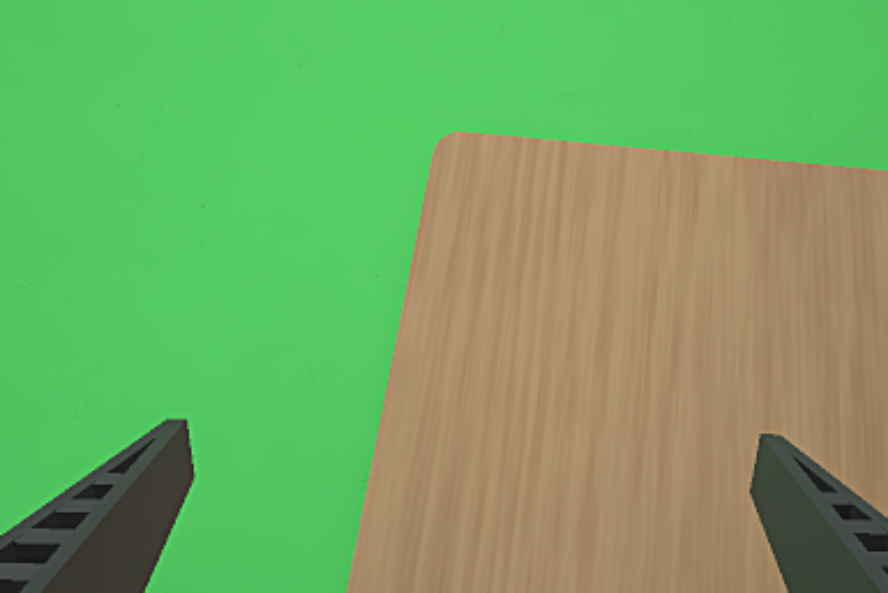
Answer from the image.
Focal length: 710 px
Measured along the approach axis, the fingertips are short of the point at (533, 185) by 0.151 meters.
The lateral shift required before the jaws line up with the point at (533, 185) is 0.020 meters right.
